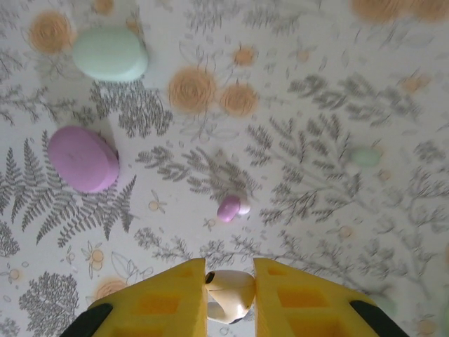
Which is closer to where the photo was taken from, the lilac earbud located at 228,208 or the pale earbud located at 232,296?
The pale earbud

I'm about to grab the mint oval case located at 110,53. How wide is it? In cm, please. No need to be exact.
Around 4 cm

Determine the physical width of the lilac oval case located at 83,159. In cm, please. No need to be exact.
Around 6 cm

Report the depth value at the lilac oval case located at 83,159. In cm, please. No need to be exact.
Around 22 cm

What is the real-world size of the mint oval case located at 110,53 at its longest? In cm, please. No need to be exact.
Around 6 cm

